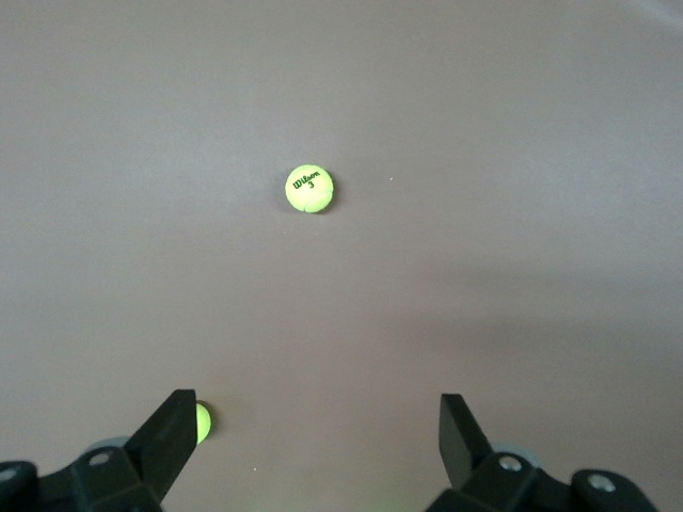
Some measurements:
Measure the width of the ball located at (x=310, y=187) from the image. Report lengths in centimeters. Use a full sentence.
The breadth of the ball located at (x=310, y=187) is about 6.8 centimeters.
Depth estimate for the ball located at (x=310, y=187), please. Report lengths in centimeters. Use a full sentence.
From the lens, the ball located at (x=310, y=187) is about 57.8 centimeters away.
